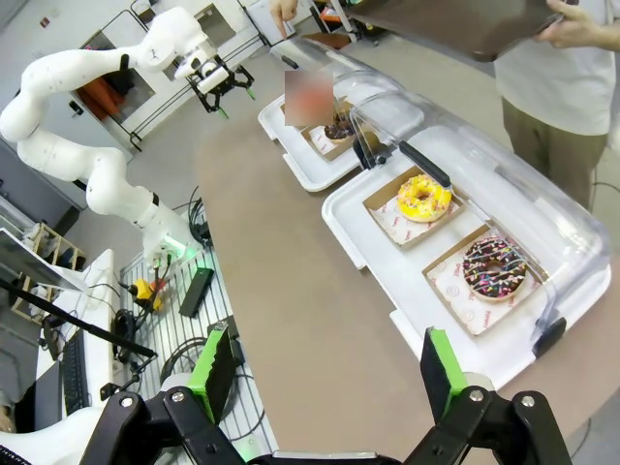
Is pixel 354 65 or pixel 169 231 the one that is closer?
pixel 354 65

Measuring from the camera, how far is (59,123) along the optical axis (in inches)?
103.62

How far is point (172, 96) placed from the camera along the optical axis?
3379 mm

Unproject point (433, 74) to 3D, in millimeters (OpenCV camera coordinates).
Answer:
(873, -1176, 2202)

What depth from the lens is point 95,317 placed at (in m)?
1.074

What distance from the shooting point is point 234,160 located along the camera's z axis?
0.972m

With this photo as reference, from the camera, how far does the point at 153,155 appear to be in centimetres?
313.1

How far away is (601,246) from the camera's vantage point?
32.0 cm

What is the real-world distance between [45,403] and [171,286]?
0.702 m

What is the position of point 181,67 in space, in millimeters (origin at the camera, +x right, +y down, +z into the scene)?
(-315, -420, 745)

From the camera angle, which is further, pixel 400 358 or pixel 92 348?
pixel 92 348

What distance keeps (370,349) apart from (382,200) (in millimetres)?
268

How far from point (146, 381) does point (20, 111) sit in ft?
2.615

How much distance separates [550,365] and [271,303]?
477 mm

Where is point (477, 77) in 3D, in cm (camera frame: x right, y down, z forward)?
(111.8, -108.6, 200.3)

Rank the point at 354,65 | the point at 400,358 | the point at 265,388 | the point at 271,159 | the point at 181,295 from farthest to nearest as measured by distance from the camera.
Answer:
1. the point at 181,295
2. the point at 271,159
3. the point at 354,65
4. the point at 265,388
5. the point at 400,358

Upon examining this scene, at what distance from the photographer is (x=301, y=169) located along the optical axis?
76.4 centimetres

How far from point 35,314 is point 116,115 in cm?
212.5

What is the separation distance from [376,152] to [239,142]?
525 mm

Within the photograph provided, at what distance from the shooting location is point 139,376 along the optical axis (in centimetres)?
82.7

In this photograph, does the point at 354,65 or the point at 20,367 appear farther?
the point at 20,367

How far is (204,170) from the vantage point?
3.352ft

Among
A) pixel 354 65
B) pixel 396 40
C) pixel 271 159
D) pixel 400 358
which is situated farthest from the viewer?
pixel 396 40
